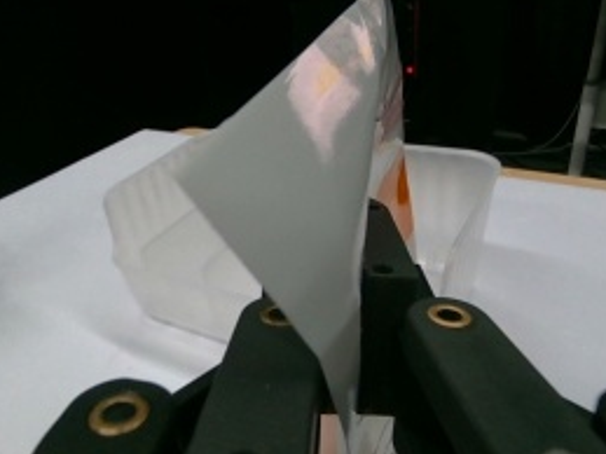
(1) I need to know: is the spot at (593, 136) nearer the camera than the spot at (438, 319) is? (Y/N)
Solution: N.
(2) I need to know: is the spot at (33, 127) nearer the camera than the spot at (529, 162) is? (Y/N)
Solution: Y.
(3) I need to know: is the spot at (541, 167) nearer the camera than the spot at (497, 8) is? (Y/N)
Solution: N.
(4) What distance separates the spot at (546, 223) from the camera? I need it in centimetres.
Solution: 41 cm.
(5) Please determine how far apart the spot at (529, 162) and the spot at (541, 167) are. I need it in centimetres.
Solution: 6 cm.
